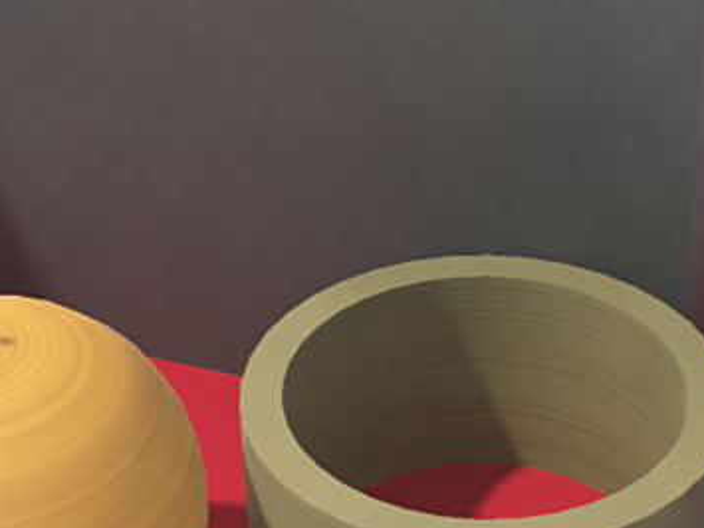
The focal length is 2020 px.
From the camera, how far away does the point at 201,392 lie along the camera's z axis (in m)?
0.462

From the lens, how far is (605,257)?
0.412 m

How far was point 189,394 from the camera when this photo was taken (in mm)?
461

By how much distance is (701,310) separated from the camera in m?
0.431

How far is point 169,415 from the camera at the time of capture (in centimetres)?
36.1

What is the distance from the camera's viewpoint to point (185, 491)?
0.357 metres

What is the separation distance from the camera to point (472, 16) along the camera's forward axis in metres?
0.394

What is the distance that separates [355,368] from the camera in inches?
16.25

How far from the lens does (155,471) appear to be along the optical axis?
350 mm
